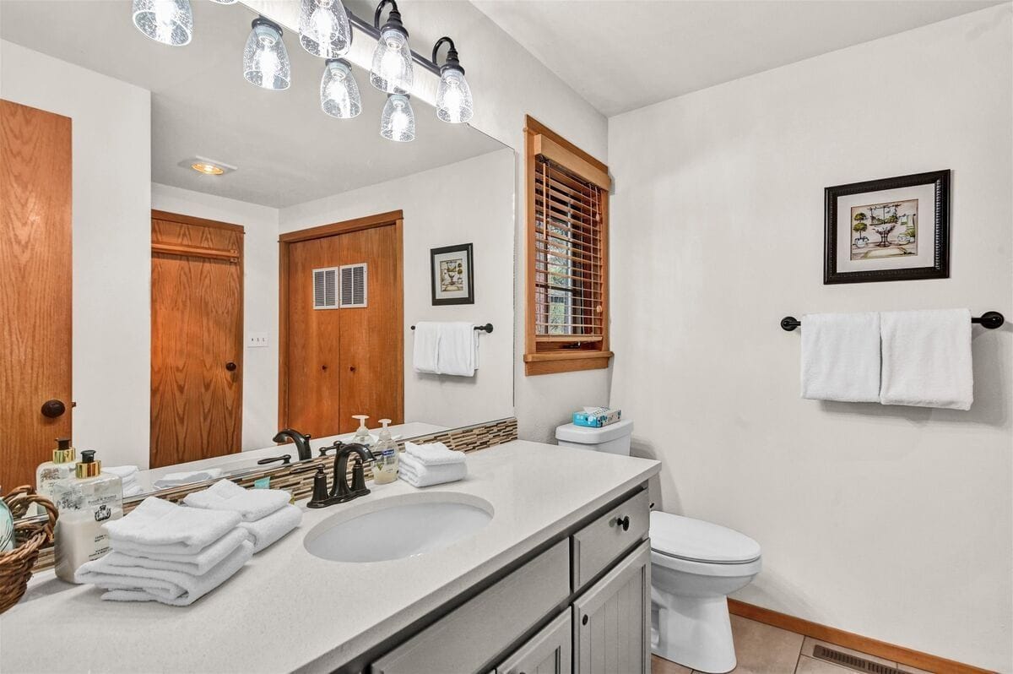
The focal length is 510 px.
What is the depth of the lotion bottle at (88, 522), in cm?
81.8
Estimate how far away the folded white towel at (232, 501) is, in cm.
98.7
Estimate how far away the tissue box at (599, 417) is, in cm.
221.5
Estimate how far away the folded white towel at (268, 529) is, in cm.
95.9
